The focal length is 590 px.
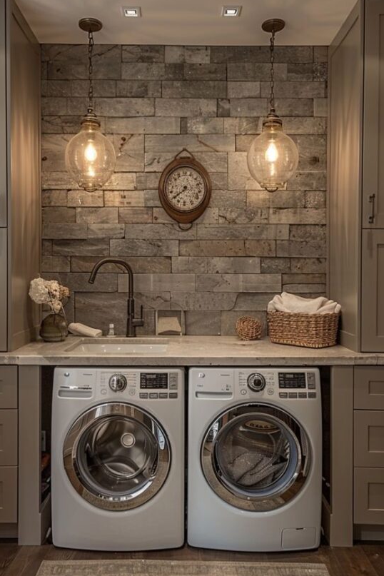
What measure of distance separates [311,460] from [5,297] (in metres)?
1.64

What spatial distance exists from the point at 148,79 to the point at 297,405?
6.77 feet

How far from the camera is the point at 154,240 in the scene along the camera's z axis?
3.49 metres

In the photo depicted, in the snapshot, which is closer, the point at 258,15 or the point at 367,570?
the point at 367,570

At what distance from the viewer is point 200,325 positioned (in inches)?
138

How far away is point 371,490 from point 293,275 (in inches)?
50.4

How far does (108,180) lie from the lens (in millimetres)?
3392

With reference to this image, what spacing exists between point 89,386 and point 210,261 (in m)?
1.16

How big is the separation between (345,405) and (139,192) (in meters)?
1.68

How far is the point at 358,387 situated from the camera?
2.78m

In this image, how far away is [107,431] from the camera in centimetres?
271

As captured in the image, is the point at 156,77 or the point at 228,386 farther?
the point at 156,77

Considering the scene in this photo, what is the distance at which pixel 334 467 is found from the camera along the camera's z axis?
9.11 ft

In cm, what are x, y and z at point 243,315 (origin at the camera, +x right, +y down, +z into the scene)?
(30, 16, 350)

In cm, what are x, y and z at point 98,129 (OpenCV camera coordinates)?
(-50, -84, 313)

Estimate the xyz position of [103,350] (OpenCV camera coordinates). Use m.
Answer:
(-0.49, 0.35, 3.23)

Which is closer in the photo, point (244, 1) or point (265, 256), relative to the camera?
point (244, 1)

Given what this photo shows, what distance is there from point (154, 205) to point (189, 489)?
163 cm

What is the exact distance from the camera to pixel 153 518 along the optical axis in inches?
106

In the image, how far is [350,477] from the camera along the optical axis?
277 centimetres

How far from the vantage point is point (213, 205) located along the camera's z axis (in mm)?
3484
